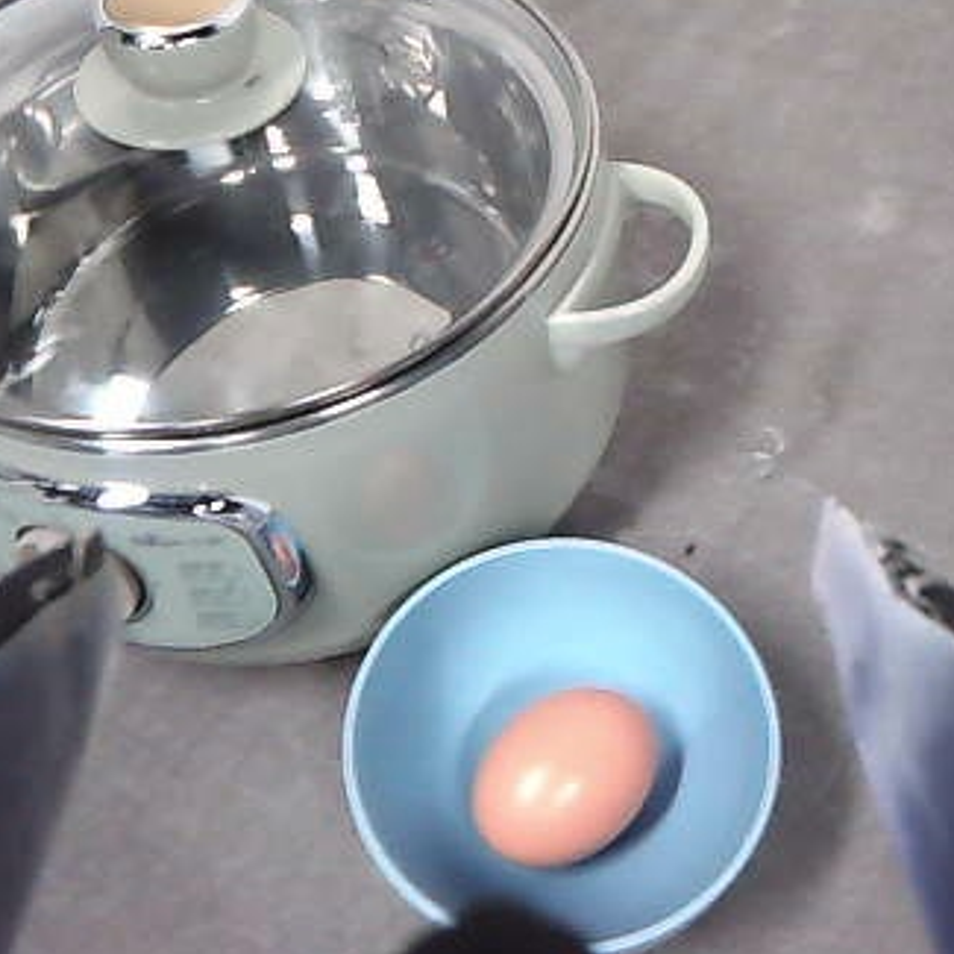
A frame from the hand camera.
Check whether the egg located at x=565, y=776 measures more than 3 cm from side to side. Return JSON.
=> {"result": true}
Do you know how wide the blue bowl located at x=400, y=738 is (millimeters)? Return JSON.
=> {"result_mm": 120}
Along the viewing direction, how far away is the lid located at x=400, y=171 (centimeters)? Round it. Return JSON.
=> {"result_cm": 50}
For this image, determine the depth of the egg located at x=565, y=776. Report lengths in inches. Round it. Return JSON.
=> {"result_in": 15}
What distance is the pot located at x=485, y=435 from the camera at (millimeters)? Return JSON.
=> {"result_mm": 383}
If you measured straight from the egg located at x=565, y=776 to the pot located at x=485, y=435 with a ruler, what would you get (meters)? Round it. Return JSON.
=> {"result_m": 0.10}
